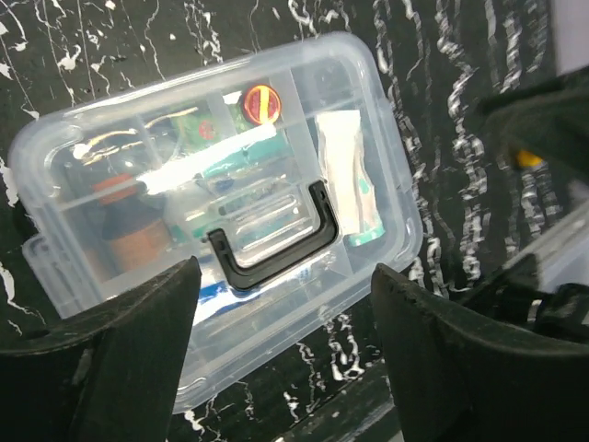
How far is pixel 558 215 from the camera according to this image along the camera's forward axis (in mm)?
618

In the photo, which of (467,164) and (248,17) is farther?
(467,164)

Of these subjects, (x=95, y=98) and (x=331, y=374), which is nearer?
(x=95, y=98)

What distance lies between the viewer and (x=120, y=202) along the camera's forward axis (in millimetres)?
181

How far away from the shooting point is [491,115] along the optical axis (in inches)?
10.49

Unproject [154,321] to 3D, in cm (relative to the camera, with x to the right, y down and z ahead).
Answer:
(-3.7, 2.7, 10.0)

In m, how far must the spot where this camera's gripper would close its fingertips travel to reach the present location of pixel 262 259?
0.07

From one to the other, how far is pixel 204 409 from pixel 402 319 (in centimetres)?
31.8

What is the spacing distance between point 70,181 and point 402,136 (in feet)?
1.19

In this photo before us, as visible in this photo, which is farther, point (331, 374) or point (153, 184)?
point (331, 374)

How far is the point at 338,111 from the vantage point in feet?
0.77

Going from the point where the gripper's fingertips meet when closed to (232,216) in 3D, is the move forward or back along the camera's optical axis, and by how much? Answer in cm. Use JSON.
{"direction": "forward", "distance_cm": 5.9}

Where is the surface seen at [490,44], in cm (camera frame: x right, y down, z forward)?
(27.3, -24.1, 48.1)

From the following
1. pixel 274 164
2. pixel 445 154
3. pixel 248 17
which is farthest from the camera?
pixel 445 154

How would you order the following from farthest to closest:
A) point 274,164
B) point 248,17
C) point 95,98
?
1. point 248,17
2. point 95,98
3. point 274,164

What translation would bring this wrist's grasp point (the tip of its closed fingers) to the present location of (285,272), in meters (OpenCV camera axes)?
(0.001, 0.011, 0.076)

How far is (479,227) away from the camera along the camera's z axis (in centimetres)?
52.1

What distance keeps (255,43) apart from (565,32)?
52.8cm

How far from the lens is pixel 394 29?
1.325 feet

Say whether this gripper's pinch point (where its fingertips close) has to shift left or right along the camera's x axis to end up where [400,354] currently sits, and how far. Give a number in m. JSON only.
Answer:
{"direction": "right", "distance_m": 0.036}

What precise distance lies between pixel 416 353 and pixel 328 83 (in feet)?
0.59

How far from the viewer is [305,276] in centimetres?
23.4

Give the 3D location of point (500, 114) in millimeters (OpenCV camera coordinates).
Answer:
(154, -79, 258)

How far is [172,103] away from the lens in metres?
0.19

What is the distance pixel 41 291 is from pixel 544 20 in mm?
717

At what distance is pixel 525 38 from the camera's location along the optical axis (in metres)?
0.51

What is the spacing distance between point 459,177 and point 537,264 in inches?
10.08
